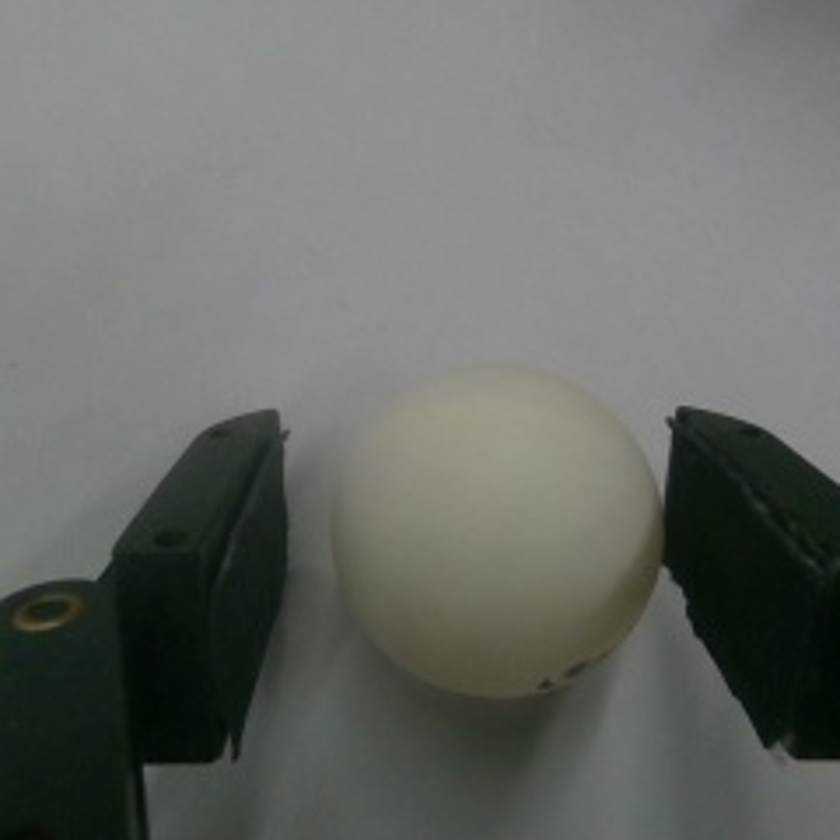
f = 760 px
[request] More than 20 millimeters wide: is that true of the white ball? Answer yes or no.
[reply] Yes.
